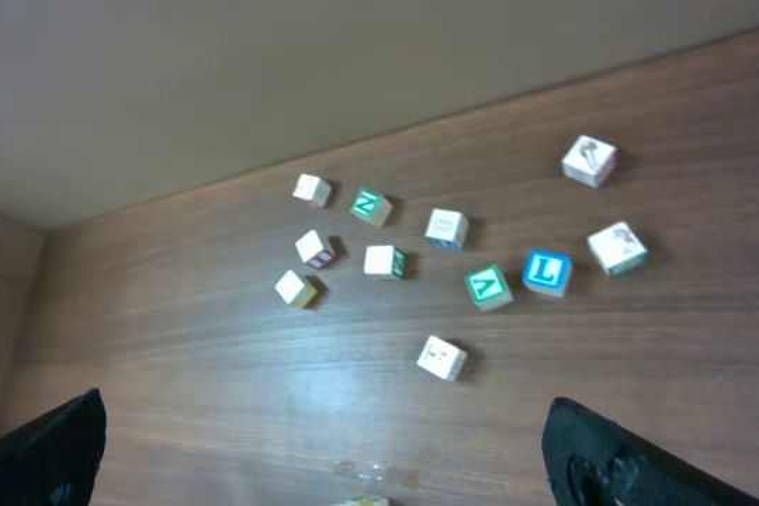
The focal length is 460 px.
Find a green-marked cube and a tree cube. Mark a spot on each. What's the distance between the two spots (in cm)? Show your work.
Green-marked cube: pixel (487, 283), depth ~ 41.3 cm
Tree cube: pixel (589, 160), depth ~ 39.7 cm
Difference across the image ~ 13.8 cm
Depth difference = 41.3 - 39.7 = 1.6 cm
Total distance = sqrt(difference across the image**2 + depth difference**2) = sqrt(13.8**2 + 1.6**2) = 13.9 cm
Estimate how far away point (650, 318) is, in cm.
36.5
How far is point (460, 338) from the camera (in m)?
0.439
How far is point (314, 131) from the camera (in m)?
0.573
